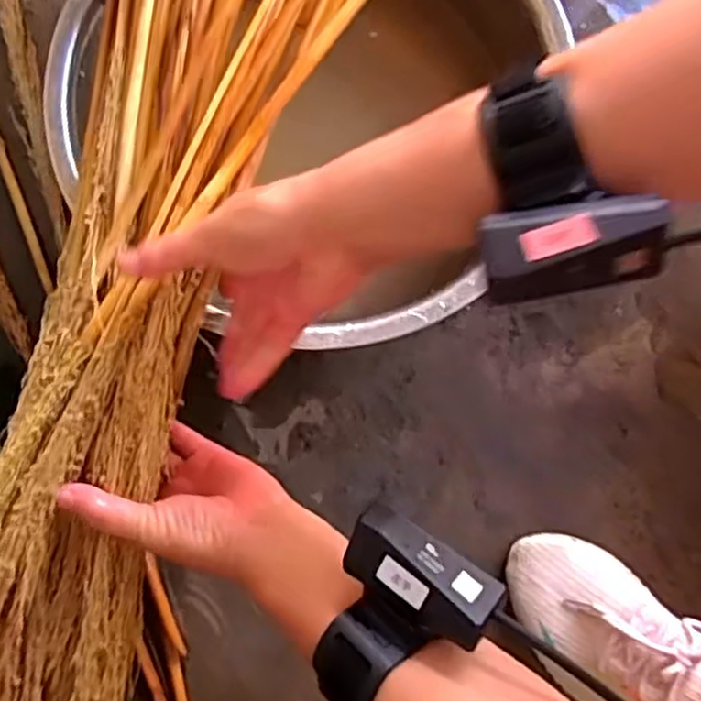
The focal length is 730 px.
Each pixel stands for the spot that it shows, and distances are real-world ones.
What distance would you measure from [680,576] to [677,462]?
0.09 m

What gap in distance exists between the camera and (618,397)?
0.64 m

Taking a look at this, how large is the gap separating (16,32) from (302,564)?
55.0cm

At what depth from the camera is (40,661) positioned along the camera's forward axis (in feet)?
1.37

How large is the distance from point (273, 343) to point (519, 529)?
1.012 ft

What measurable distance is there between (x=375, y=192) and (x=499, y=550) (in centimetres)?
38.4

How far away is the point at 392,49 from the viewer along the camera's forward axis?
1.998 feet

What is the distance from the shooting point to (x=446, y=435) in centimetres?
61.5

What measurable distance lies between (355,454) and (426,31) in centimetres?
35.8

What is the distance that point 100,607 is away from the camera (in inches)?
16.02

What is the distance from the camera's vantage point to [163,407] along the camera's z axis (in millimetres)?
430

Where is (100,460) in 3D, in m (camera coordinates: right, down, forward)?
(-0.146, 0.063, 0.409)

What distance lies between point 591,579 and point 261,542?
29.2 centimetres

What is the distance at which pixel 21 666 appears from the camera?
0.42m

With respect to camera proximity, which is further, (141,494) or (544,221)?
(141,494)

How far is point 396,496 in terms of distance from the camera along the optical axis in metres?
0.61

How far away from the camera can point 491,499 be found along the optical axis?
0.61 metres

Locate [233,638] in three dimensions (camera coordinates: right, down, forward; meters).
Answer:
(-0.099, 0.232, 0.592)

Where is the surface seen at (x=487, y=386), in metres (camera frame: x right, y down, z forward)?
(0.110, 0.029, 0.626)
